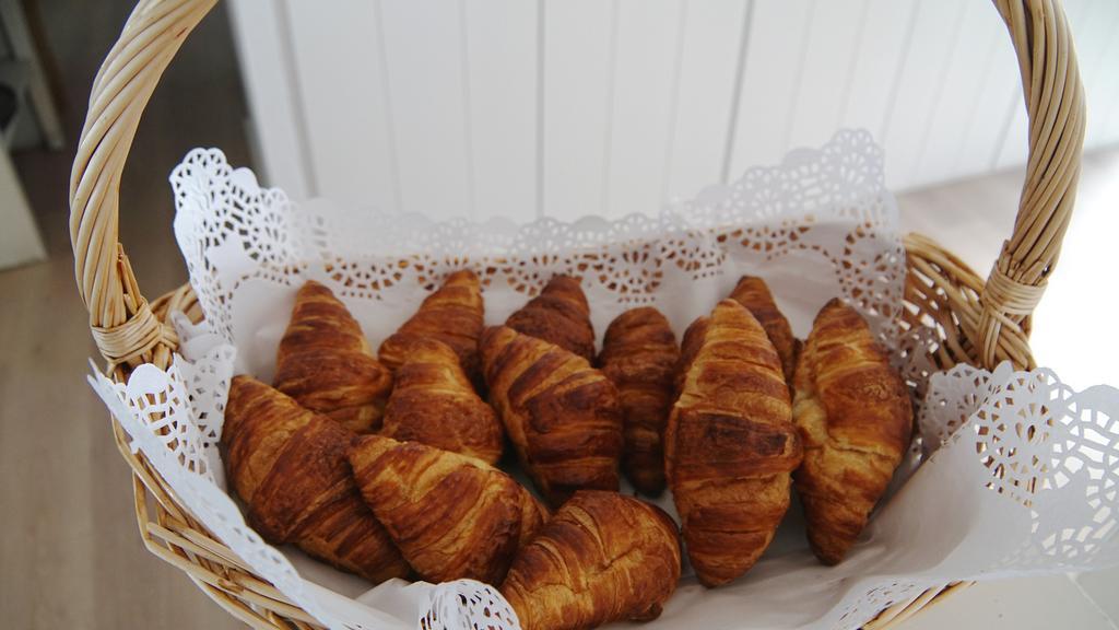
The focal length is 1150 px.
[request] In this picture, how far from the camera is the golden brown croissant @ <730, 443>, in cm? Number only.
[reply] 52.5
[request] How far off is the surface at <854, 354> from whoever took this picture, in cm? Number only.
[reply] 56.6
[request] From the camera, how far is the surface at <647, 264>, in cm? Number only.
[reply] 68.9
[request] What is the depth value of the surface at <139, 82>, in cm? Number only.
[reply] 48.0
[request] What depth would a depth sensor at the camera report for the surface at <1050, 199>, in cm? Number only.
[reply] 52.8
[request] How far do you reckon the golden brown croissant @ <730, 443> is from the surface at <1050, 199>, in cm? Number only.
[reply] 18.5
